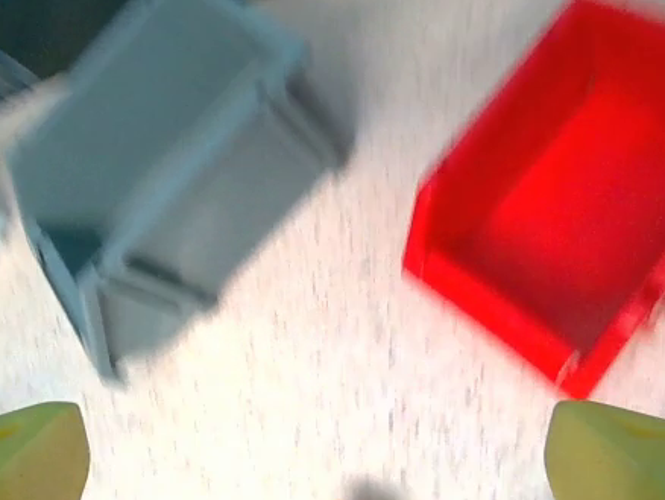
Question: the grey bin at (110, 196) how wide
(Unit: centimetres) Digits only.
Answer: 17

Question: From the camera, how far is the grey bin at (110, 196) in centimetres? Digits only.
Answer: 50

